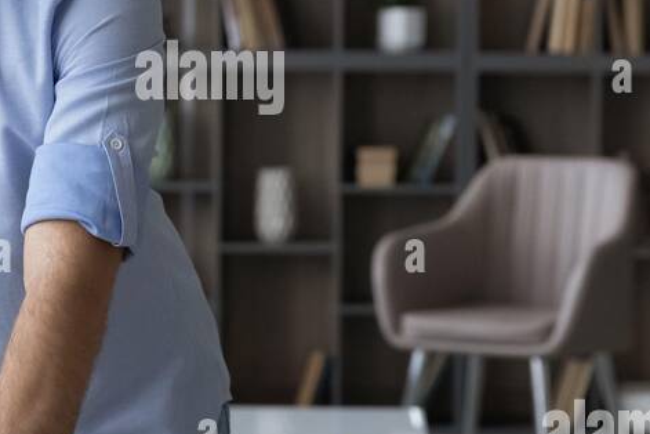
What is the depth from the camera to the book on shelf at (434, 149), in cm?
645.7
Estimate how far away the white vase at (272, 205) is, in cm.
648.4
